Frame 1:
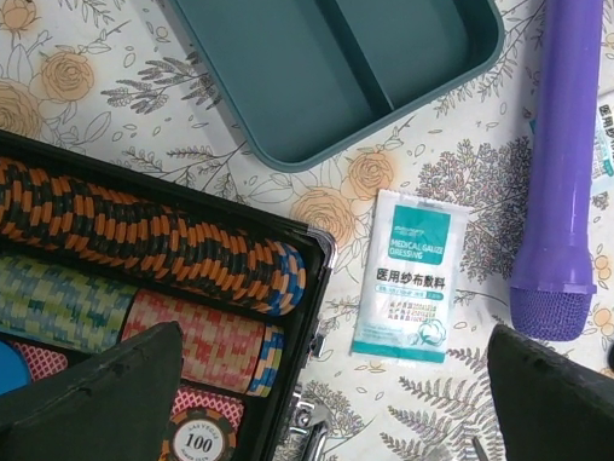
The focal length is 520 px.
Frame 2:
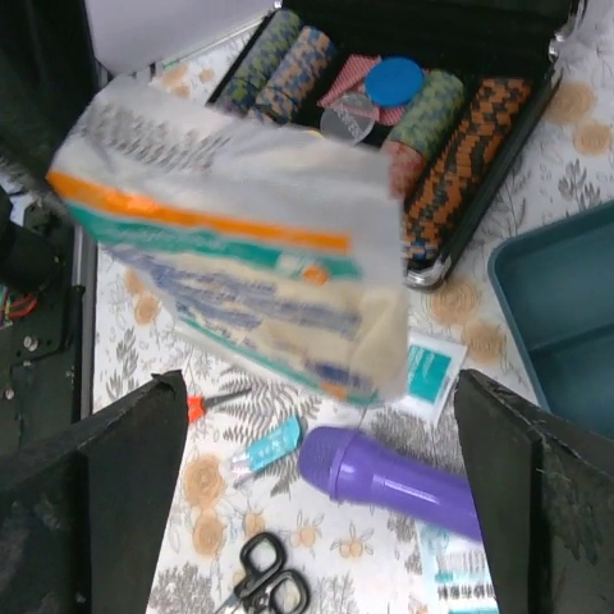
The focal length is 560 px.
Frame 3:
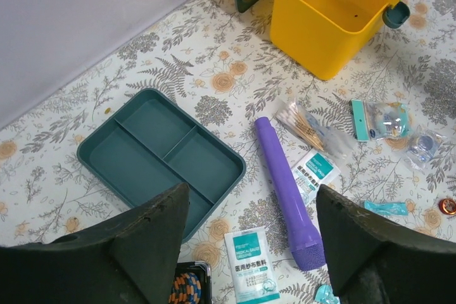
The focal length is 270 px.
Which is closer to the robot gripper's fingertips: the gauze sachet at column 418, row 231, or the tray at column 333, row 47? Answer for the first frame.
gauze sachet
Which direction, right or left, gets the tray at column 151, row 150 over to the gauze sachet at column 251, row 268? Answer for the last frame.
right
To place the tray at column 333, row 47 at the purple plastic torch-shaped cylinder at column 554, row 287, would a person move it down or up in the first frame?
down
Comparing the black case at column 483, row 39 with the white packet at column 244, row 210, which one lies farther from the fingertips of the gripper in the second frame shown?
black case
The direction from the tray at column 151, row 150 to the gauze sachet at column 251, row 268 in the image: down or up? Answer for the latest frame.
down
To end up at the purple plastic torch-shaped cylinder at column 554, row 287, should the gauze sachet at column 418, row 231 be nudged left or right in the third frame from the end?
right
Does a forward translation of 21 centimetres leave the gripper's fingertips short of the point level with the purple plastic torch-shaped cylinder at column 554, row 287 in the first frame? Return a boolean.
false
